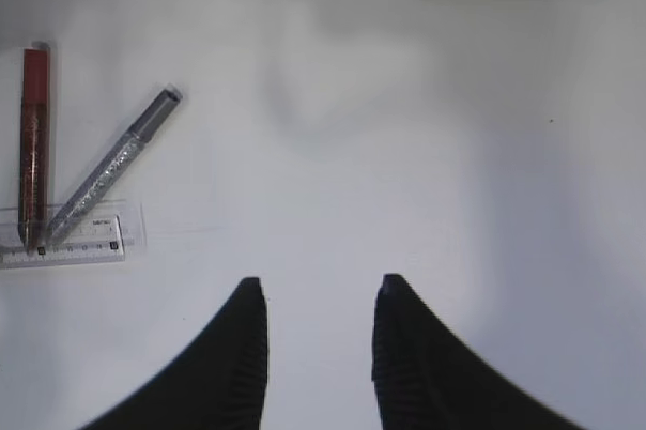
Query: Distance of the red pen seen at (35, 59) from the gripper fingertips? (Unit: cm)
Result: 28.1 cm
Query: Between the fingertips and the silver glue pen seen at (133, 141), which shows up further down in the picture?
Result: The fingertips
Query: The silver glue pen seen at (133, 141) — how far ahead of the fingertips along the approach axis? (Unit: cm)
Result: 19.9 cm
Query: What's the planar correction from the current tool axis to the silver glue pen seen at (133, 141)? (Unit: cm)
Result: Left 10.6 cm, down 3.6 cm
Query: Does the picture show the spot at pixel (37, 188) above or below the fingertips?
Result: Above
